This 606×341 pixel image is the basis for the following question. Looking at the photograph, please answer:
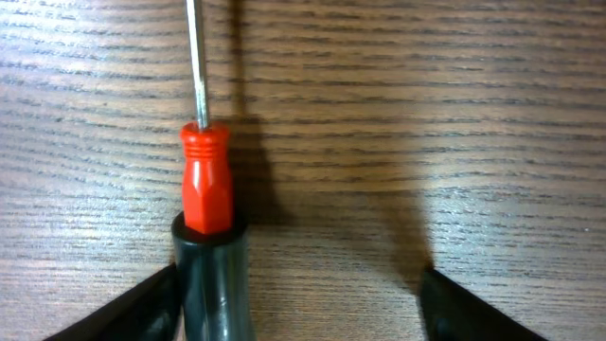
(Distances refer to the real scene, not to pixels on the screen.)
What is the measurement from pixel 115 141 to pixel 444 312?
3.70 inches

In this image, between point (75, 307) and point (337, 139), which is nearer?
point (337, 139)

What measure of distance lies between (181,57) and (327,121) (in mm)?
36

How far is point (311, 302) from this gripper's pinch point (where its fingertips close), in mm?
12

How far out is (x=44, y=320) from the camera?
0.347 feet

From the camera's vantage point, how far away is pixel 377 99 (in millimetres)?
73

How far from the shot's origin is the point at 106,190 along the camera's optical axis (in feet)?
0.271

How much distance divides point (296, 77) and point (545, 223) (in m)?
0.082

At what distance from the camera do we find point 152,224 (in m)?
0.088

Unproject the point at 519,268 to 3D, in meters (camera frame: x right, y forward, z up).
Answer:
(0.068, 0.095, -0.031)

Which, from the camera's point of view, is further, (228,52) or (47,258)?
(47,258)

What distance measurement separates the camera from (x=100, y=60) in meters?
0.068

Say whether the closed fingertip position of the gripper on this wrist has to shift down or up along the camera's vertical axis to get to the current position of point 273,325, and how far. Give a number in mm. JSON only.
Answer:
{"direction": "down", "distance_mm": 19}

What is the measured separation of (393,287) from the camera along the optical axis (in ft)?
0.323

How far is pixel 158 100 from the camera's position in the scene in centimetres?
7.2

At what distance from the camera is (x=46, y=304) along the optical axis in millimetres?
102

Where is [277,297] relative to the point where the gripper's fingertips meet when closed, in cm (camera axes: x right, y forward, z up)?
(-0.7, 0.6, -0.7)

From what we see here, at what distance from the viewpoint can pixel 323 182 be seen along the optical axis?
81 mm

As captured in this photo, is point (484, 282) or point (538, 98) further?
point (484, 282)

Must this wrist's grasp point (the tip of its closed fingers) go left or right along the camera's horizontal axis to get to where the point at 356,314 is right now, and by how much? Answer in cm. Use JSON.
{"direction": "right", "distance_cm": 1.9}

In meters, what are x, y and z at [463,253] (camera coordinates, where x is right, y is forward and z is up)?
(0.049, 0.092, -0.025)

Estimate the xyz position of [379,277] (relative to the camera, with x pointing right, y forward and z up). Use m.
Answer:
(0.025, 0.096, -0.034)

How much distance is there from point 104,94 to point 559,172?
11.6 centimetres

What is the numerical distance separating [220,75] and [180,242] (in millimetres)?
39
